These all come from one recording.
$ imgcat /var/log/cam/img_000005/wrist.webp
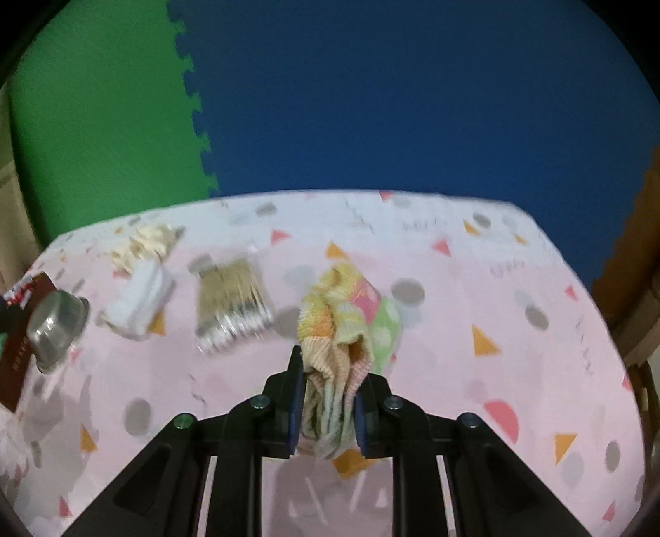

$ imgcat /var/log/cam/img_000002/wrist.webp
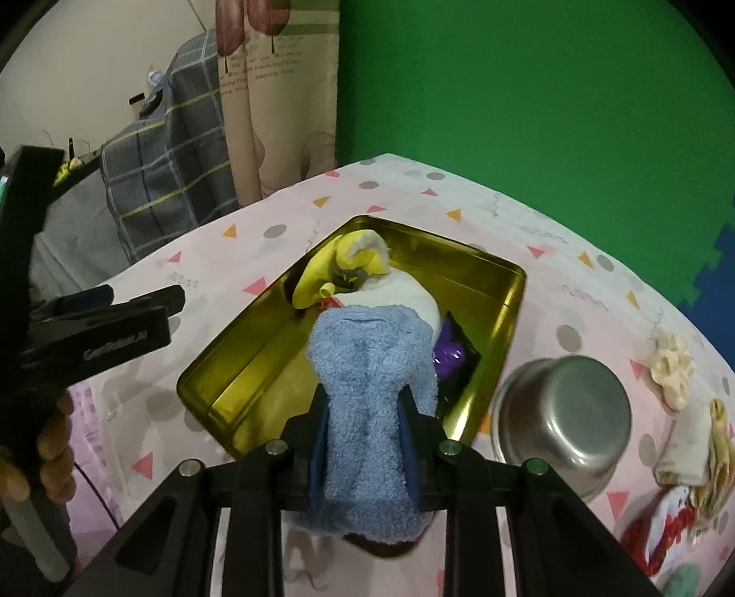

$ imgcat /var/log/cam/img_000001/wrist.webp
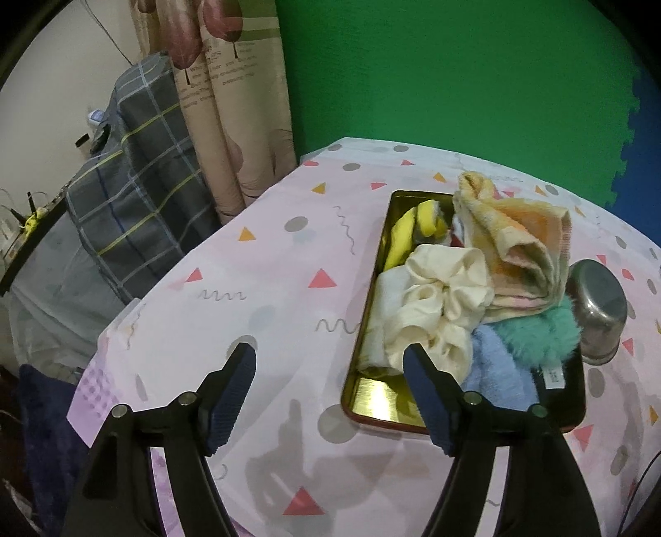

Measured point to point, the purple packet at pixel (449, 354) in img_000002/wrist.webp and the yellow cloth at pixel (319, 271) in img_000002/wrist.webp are 12 centimetres apart.
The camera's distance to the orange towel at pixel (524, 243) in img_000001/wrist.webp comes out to 11 centimetres.
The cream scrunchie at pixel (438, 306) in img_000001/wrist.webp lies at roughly 14 centimetres from the camera.
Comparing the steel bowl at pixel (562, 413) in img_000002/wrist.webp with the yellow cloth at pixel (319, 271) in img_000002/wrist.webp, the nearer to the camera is the steel bowl.
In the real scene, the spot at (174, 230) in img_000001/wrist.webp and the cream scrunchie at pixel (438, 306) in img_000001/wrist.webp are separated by 66 centimetres, point to point.
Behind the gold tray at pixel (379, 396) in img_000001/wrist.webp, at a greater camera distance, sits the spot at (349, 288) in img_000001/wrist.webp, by 7 centimetres.
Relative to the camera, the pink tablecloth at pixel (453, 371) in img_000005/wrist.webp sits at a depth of 16 centimetres.
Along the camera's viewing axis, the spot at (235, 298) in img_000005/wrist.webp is 20 centimetres out.
